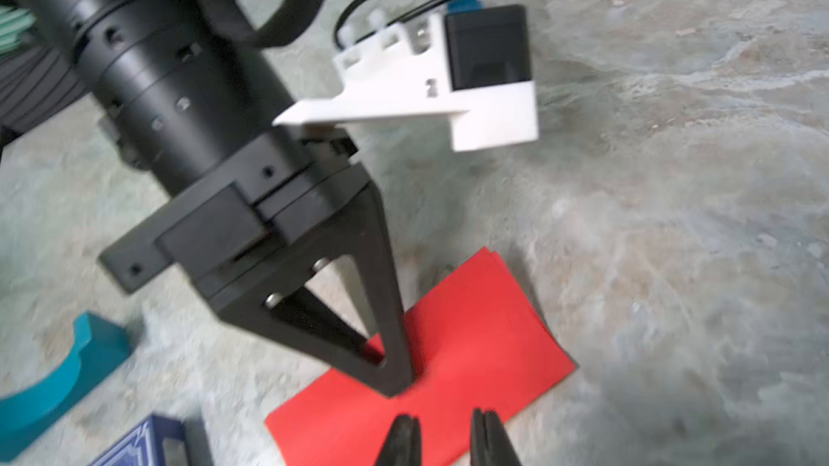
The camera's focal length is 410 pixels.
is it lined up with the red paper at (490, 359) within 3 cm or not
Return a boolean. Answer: False
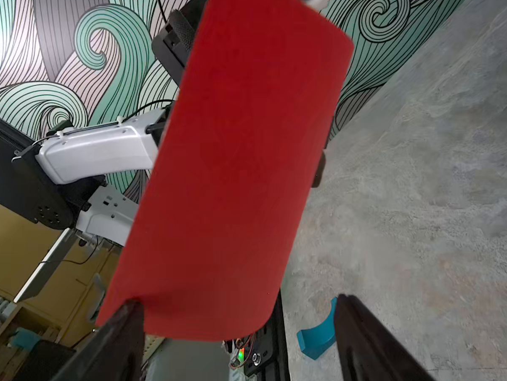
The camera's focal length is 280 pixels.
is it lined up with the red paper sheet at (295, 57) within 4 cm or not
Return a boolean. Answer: False
